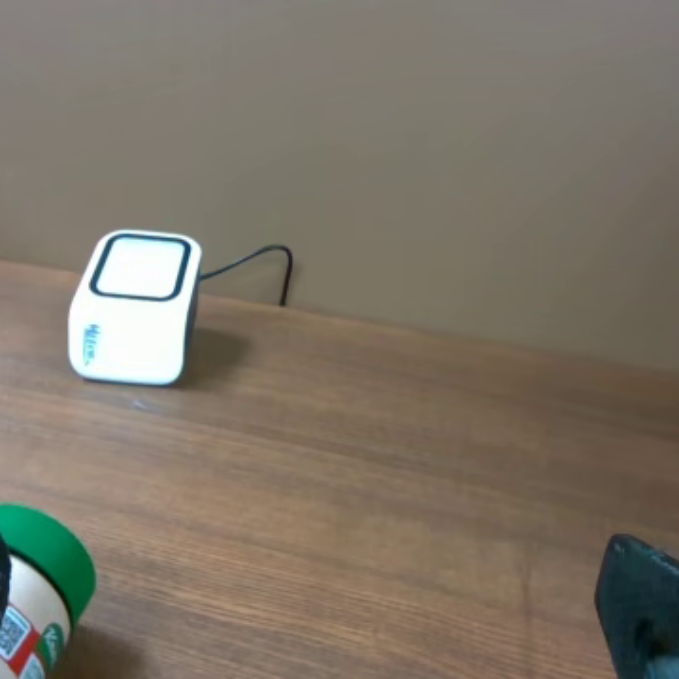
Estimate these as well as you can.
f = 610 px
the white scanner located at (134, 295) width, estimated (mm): 94
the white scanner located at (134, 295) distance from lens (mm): 475
